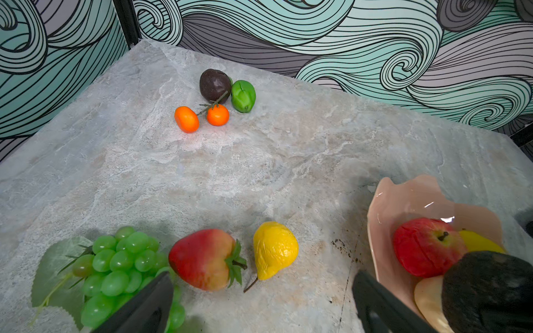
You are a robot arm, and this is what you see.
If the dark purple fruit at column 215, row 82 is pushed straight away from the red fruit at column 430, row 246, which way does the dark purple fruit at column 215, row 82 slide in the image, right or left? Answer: left
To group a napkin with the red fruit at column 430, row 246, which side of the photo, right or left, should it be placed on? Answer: right
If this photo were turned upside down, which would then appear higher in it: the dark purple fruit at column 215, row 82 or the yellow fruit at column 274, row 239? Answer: the yellow fruit
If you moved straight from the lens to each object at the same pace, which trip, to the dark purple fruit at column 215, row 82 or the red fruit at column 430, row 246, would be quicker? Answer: the red fruit
